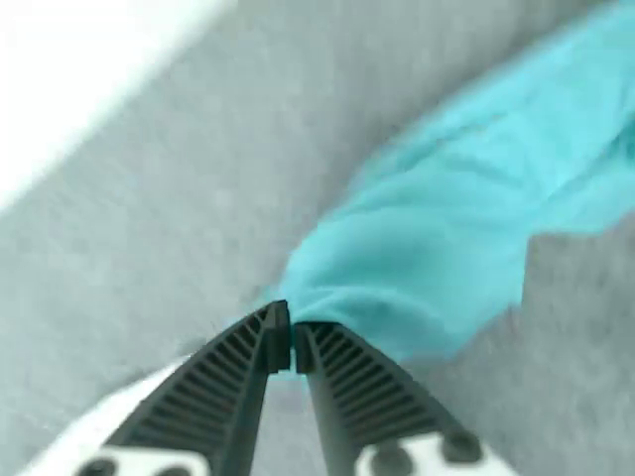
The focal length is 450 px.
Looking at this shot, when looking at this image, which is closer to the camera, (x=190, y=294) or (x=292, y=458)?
(x=292, y=458)

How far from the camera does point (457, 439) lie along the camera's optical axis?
7.7 centimetres

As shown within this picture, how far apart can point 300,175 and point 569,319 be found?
0.22 m

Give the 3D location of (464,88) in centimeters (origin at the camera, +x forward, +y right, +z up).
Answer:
(34.0, 11.3, 11.4)

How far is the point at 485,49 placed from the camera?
34.3 centimetres

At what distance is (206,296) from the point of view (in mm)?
355

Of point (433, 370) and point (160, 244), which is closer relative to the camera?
point (433, 370)

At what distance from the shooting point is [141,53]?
393 mm

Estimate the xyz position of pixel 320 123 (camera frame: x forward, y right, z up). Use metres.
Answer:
(0.364, 0.005, 0.094)

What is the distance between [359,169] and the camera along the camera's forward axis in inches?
13.72

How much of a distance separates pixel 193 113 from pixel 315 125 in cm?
11.2

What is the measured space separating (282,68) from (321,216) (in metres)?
0.14

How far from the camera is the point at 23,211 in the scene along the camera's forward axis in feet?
1.36

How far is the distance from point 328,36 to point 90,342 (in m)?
0.32

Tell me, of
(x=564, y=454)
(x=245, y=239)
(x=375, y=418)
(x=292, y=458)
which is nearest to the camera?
(x=375, y=418)

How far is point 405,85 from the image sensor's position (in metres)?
0.35

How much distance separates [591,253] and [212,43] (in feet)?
1.14

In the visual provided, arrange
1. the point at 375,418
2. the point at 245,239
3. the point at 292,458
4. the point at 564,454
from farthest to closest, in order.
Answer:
1. the point at 245,239
2. the point at 292,458
3. the point at 564,454
4. the point at 375,418

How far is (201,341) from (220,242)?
0.08 metres

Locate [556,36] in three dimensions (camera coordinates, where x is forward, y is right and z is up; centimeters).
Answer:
(33.2, 17.8, 15.0)

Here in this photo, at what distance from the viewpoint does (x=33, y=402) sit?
1.203 ft

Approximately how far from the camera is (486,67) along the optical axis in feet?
1.11
